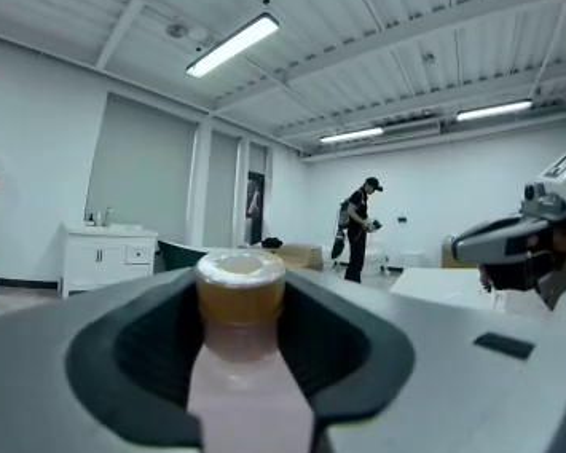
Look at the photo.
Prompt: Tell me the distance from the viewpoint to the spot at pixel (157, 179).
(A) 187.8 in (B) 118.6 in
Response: B

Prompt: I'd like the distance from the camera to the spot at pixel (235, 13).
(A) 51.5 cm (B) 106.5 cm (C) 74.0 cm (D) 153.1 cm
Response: D

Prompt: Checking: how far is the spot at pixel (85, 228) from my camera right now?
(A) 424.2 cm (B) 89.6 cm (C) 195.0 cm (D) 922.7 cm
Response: C

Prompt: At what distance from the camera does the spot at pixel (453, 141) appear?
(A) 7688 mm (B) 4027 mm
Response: B

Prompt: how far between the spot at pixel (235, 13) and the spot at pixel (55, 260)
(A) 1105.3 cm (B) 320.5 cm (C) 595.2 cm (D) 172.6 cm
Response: B

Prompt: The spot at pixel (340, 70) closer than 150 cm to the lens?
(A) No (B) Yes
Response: A

